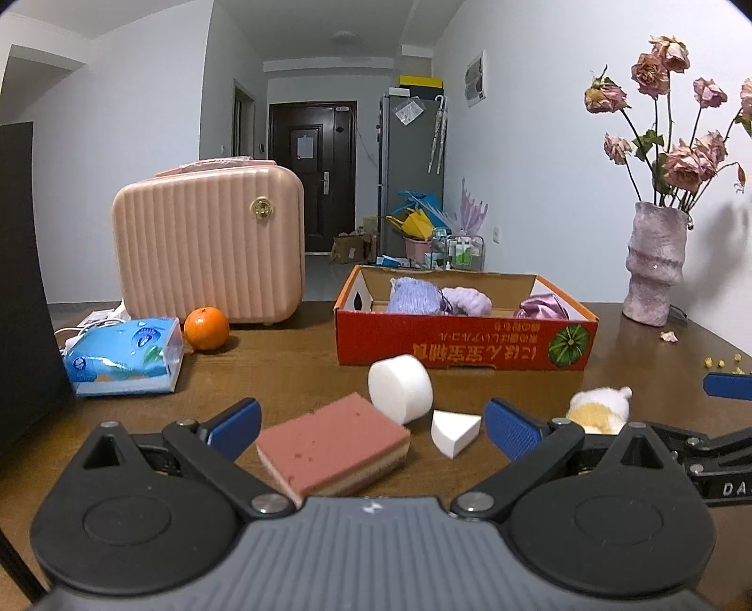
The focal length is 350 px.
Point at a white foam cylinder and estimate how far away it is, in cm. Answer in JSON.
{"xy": [400, 389], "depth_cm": 28.4}
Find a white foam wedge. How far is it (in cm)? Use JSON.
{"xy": [452, 431], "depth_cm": 27.1}
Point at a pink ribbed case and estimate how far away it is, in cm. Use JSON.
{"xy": [194, 242], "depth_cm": 44.6}
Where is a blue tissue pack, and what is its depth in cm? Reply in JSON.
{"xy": [134, 357], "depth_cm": 31.0}
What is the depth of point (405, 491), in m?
0.236
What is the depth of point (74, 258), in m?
2.331
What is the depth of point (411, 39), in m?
2.771
